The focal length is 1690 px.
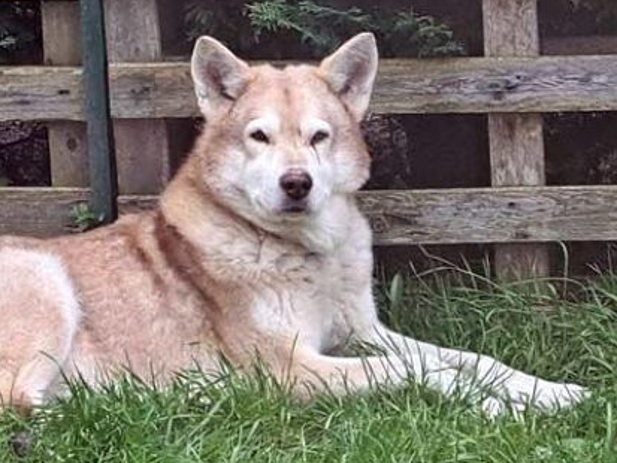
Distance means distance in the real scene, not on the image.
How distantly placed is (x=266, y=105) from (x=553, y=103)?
1054 millimetres

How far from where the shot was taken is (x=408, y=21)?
5.88 m

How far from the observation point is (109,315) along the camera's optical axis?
5.32 metres

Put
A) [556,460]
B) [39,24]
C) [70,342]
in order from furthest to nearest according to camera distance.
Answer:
[39,24]
[70,342]
[556,460]

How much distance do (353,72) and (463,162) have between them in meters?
0.97

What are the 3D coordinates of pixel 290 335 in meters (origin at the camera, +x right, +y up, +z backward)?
(-0.06, -0.33, -5.29)

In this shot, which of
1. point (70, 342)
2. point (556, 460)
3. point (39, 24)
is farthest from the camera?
point (39, 24)

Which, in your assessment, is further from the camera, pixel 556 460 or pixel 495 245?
pixel 495 245

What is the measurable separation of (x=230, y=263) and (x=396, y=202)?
31.0 inches

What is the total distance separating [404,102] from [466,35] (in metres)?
0.45

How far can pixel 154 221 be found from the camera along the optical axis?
18.2ft

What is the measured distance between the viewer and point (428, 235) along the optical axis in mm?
5895

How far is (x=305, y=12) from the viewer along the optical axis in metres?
5.87

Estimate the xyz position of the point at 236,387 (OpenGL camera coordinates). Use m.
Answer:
(-0.21, -0.45, -4.86)

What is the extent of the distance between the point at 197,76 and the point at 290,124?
373mm

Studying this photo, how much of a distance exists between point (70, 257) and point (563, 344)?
1612 mm

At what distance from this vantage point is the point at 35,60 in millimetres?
6169

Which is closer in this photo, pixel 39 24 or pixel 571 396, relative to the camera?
pixel 571 396

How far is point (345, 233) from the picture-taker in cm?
547

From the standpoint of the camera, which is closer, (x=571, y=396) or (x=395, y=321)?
(x=571, y=396)

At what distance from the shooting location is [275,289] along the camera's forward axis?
537 centimetres

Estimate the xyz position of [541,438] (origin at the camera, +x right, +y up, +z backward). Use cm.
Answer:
(61, -54, -444)

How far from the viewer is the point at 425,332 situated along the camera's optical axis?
18.9 feet
